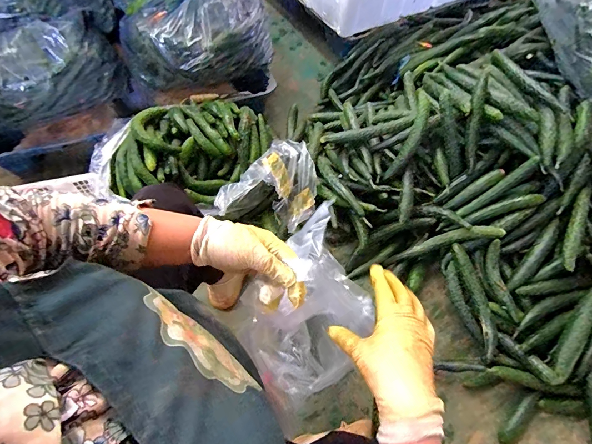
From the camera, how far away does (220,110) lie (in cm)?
97.1

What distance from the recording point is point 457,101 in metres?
0.891

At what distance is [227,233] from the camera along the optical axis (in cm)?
38.1

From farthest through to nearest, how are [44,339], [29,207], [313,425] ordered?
[313,425], [29,207], [44,339]

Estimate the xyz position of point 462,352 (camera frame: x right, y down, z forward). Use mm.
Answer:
(447, 350, 887)

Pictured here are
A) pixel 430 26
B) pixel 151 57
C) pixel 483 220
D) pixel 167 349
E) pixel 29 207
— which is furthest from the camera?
pixel 430 26

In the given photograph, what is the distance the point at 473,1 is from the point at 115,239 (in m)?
1.974

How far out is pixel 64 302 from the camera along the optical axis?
24.6 cm

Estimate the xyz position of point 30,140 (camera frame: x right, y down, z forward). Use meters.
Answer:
(-0.843, -0.258, 1.048)

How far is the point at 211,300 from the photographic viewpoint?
896mm

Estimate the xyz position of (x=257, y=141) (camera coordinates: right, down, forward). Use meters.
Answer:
(-0.114, -0.237, 0.976)

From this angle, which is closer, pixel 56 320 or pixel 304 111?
pixel 56 320

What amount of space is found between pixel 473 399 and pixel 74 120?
55.82 inches

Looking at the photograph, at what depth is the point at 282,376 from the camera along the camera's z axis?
2.025ft

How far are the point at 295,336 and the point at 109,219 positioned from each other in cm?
43.4

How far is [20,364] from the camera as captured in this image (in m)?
0.191

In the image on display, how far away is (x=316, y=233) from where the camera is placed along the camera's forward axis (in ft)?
1.998

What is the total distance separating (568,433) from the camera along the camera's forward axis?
0.820 metres

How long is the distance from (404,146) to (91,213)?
2.579 ft

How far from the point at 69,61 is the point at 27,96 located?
0.489 feet

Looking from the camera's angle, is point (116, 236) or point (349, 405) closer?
point (116, 236)

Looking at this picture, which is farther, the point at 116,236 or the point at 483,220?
the point at 483,220

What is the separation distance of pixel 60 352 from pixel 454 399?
0.914 metres
